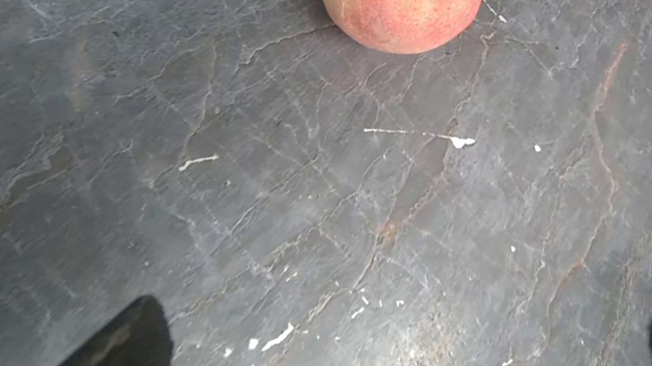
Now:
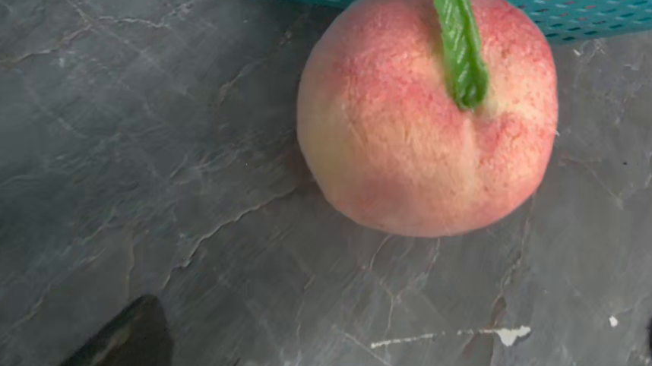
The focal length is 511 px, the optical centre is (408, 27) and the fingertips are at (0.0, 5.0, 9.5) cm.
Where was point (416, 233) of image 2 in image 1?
[393, 44]
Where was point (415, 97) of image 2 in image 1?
out of view
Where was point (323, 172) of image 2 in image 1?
[333, 0]
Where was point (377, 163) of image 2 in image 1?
out of view
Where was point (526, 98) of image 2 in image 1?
out of view
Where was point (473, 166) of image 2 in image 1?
out of view
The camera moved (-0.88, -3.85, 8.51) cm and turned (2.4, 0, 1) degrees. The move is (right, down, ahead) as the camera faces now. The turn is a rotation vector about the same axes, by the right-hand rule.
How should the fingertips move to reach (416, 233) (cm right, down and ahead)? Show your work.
Match in image 1: (393, 44)
Lens distortion: small
Corrected for the turn = (393, 44) rotated by (-2.4, 0, -1) degrees = (393, 66)
Parallax in y = 66 − 233 = -167 px
Pixels from centre = 66 − 27 = 39 px
Depth = (focal length × move down − pixels from centre × move ahead) ÷ parallax = (511 × (-3.85) − 39 × 8.51) ÷ (-167) = (-1967.35 − 331.89) ÷ (-167) = -2299.24 ÷ (-167) = 13.8 cm
Right of the camera ≈ 0.2 cm
Down from the camera ≈ 5.2 cm
Offset = (right, down, depth) − fingertips = (0.2, 5.2, 13.8) − (0.0, 5.0, 9.5) = (0.2, 0.2, 4.3) cm
Would closing now pinch that exact spot? no
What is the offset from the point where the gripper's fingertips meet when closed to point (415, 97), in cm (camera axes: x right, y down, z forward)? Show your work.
Match in image 1: out of view, so can't triangulate
Estimated depth ≈ 13.1 cm
Right of the camera = (x − centre x) × depth ÷ focal length = (415 − 408) × 13.1 ÷ 511 = 0.2 cm
Down from the camera = (y − centre y) × depth ÷ focal length = (97 − 27) × 13.1 ÷ 511 = 1.8 cm
Offset = (right, down, depth) − fingertips = (0.2, 1.8, 13.1) − (0.0, 5.0, 9.5) = (0.2, -3.2, 3.6) cm
Would closing now pinch that exact spot? no
